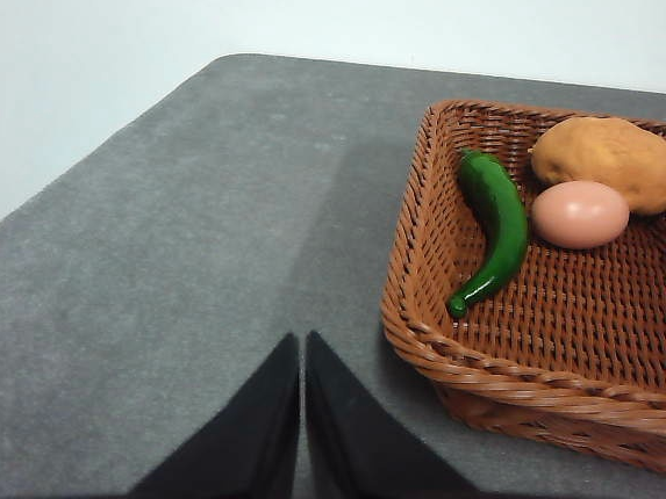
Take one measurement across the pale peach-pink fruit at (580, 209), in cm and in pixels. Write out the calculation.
Physical size ≈ 4.4 cm
Edge pixels: (580, 181), (580, 248)
Size in the image = 248 - 181 = 67 px
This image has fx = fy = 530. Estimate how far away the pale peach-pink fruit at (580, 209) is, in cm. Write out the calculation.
Depth = focal length · physical size / size in the image = 530 · 4.4 / 67 = 34.8 cm
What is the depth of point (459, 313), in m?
0.283
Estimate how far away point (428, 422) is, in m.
0.240
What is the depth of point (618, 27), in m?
0.635
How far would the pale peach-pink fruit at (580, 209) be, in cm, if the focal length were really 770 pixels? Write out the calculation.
Depth = focal length · physical size / size in the image = 770 · 4.4 / 67 = 50.6 cm
